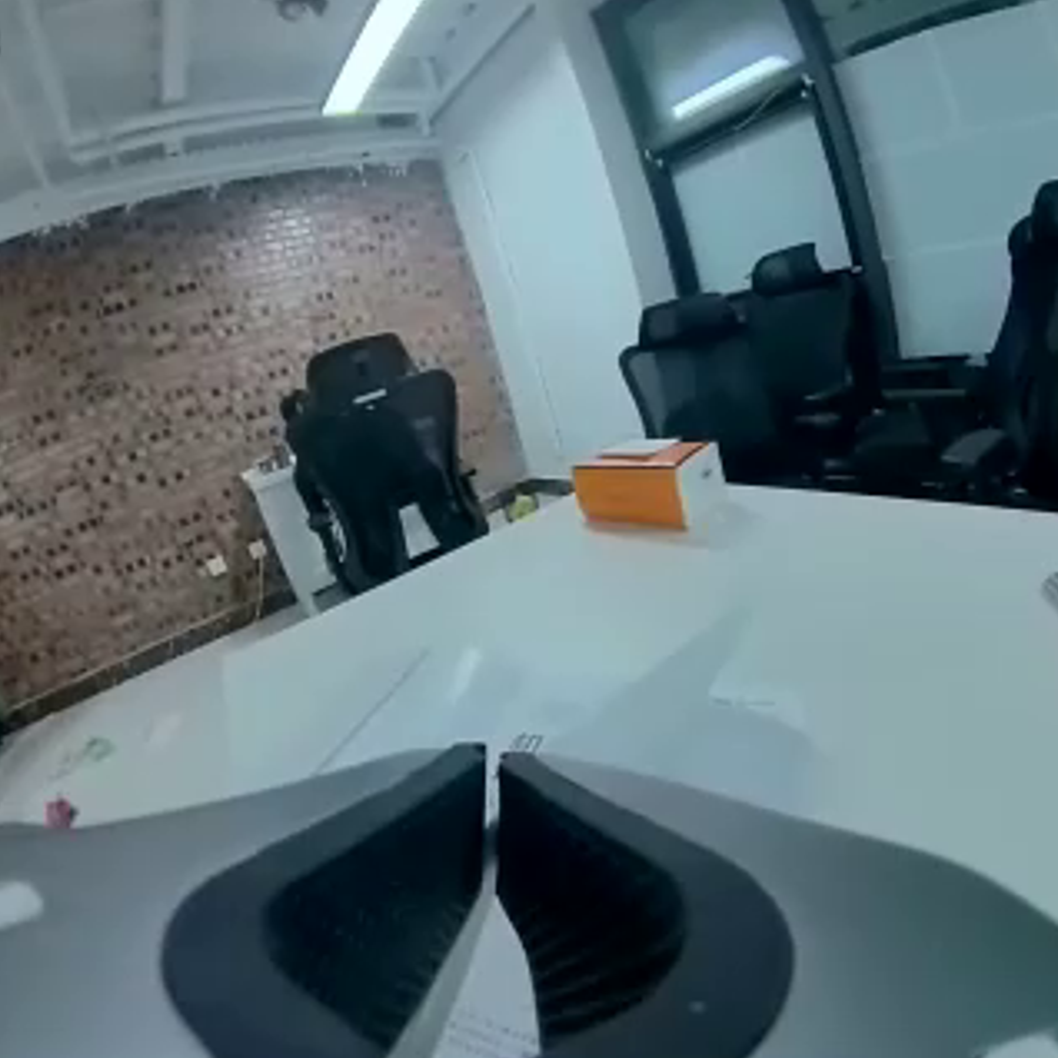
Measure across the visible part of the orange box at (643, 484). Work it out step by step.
Physical span ≈ 17.0 cm
Edge pixels: (573, 484), (723, 484)
Span in the image = 723 − 573 = 150 px
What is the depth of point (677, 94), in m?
1.897
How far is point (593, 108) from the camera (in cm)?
196.6
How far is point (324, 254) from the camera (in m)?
2.703
